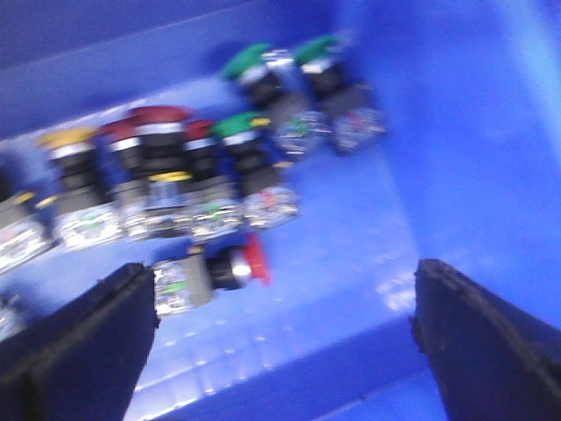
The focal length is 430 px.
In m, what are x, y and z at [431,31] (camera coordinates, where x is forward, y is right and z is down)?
(0.224, 0.078, -0.083)

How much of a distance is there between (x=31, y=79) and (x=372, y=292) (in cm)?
28.4

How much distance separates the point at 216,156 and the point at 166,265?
0.077 metres

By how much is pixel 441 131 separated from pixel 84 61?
238 mm

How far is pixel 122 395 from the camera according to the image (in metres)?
0.095

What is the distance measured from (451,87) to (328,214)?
0.130m

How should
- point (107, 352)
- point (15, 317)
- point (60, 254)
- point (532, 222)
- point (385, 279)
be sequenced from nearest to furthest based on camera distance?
point (107, 352) < point (532, 222) < point (15, 317) < point (60, 254) < point (385, 279)

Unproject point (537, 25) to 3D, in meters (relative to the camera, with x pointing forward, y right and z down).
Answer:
(0.183, 0.108, -0.070)

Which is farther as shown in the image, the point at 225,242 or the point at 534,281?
the point at 225,242

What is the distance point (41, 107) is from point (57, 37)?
4.9cm

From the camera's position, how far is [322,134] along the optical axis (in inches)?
11.65

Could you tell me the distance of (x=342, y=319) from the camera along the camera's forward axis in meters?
0.321

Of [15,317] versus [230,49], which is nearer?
[15,317]

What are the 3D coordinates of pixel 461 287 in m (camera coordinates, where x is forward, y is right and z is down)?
(0.092, 0.038, 0.020)

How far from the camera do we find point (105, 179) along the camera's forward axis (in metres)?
0.276

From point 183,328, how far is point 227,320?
30mm

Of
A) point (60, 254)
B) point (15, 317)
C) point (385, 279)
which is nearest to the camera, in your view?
point (15, 317)

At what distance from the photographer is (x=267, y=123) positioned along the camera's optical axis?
0.940 ft

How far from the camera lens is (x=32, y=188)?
0.912 feet

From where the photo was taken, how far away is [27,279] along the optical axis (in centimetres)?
28.6

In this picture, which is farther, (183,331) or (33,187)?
(183,331)

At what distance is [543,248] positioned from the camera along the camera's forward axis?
20.8 centimetres

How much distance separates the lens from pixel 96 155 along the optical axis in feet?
0.907
